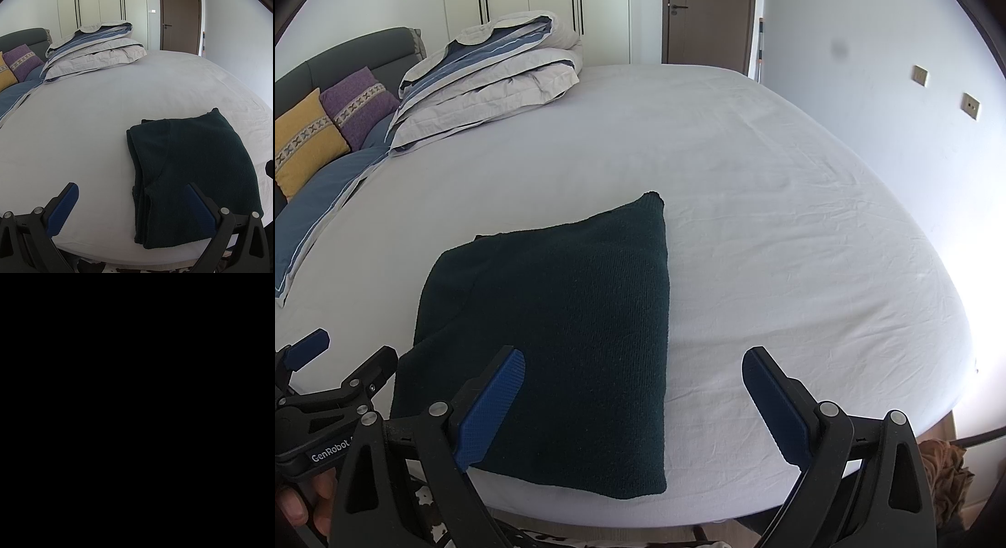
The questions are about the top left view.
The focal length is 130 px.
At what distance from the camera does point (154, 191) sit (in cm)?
15.4

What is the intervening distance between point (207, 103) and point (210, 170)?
12.47 inches

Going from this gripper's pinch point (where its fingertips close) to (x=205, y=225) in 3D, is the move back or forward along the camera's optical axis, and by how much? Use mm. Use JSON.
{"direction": "back", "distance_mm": 67}

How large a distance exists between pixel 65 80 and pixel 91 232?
2.481ft

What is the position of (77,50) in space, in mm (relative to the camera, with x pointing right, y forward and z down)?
(-370, 630, -561)

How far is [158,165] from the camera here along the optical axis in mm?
187

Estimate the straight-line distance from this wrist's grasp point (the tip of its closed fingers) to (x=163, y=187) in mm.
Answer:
57

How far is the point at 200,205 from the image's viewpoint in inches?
2.87

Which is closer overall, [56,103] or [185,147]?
[185,147]

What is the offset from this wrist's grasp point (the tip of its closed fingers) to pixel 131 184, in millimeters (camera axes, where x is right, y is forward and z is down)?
(-2, 82, 40)

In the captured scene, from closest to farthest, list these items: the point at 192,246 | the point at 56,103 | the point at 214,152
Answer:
the point at 192,246
the point at 214,152
the point at 56,103

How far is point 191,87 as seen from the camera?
47.8 centimetres

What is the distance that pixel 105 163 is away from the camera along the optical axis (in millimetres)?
240

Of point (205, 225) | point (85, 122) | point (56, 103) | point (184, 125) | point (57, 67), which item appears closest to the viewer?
point (205, 225)

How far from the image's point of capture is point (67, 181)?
209 mm

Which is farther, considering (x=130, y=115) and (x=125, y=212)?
(x=130, y=115)

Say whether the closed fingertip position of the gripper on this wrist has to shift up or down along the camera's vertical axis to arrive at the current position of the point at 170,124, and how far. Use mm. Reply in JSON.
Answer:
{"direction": "up", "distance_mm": 68}

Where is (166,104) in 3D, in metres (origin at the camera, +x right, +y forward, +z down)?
(0.094, 0.381, -0.098)

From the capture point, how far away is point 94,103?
1.297ft

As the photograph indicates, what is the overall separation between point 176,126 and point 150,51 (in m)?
1.144

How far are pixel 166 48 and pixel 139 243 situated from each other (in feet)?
9.748

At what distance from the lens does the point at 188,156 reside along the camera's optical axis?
0.196 metres

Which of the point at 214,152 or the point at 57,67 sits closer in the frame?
the point at 214,152

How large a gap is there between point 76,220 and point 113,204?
6.9 centimetres

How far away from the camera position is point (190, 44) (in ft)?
6.706

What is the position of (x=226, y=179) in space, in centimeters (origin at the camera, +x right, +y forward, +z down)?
(14.3, 15.8, 6.4)

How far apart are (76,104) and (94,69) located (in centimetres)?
39.2
